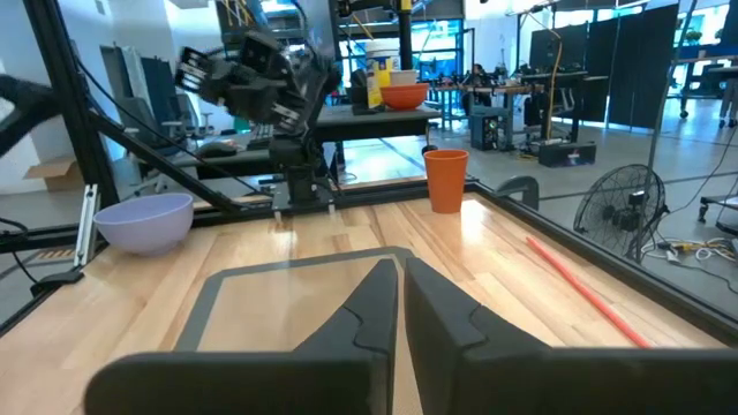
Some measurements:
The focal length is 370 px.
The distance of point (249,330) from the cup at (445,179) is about 0.426 metres.
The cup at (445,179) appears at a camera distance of 0.678 metres.
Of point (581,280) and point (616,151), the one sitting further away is point (616,151).
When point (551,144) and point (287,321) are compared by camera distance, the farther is point (551,144).
